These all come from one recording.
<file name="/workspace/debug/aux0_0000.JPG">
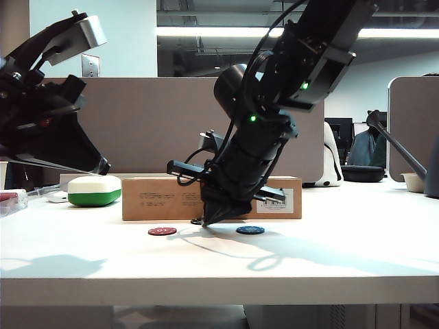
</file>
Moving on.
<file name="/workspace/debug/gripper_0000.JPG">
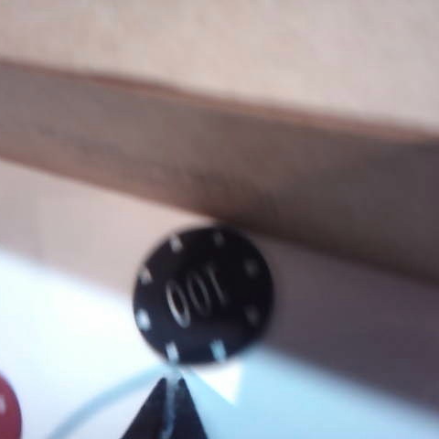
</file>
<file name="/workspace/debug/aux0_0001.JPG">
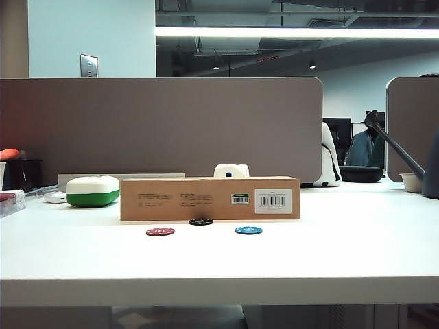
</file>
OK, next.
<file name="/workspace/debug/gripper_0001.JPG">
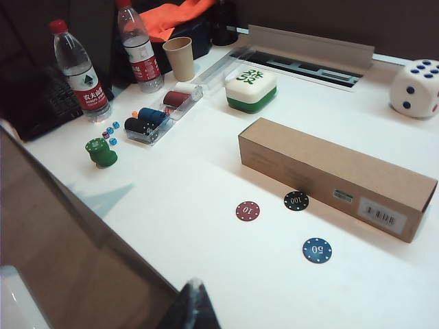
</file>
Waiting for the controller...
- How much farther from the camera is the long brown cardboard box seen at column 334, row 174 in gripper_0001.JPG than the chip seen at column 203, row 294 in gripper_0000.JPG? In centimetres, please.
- 33.2 centimeters
